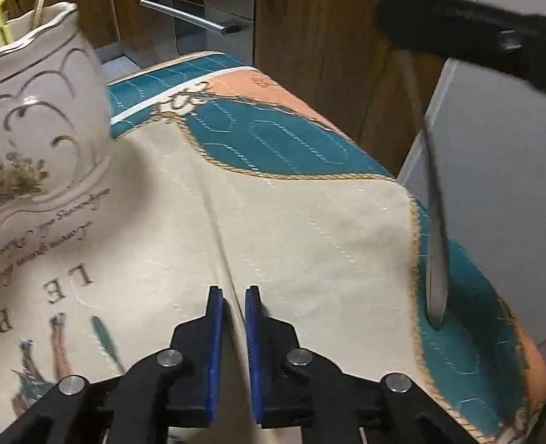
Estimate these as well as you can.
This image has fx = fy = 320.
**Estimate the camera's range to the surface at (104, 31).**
45.8 in

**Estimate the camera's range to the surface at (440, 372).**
4.5 in

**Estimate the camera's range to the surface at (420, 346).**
4.8 in

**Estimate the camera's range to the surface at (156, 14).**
33.4 in

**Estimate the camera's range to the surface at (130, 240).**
5.6 in

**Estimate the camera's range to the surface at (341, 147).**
7.6 in

